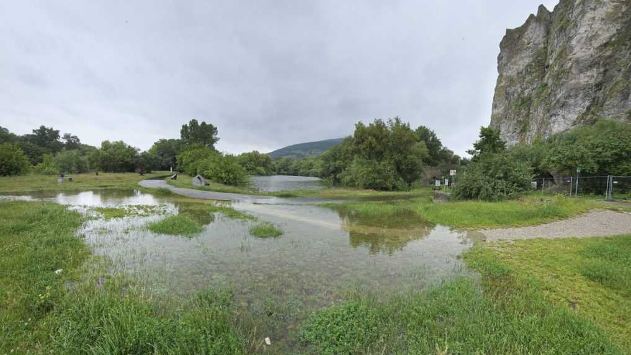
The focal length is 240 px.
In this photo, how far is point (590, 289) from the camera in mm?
5586

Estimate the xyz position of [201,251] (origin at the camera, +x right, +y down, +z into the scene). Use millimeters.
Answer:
(-4120, 2687, 8641)

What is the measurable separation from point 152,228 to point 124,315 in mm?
8682

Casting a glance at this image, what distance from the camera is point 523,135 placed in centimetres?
5772

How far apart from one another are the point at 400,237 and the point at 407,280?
490cm

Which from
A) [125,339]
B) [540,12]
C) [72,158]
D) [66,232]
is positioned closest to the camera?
[125,339]

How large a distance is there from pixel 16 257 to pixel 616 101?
6062cm

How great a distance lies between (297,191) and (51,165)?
51.1 m

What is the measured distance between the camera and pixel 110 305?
4.51 m

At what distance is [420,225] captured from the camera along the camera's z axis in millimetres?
13742

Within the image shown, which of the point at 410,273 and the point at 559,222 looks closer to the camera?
the point at 410,273

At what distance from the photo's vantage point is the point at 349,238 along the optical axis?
11117mm

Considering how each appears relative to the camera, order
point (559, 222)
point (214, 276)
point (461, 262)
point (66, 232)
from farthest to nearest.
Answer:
point (559, 222), point (66, 232), point (461, 262), point (214, 276)

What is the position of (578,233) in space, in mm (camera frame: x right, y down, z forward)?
(11271, 2419, 10258)

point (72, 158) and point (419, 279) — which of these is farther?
point (72, 158)

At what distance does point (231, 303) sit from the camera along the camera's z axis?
5.17 meters

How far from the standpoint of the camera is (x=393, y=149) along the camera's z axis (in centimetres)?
4609

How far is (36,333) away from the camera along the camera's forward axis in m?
3.76

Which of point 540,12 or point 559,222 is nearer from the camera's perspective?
point 559,222

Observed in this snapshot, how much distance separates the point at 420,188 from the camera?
151 feet

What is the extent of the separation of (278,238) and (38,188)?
34198 mm

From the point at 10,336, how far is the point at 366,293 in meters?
6.20

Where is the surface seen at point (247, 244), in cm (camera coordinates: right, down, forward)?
(-273, 271, 967)
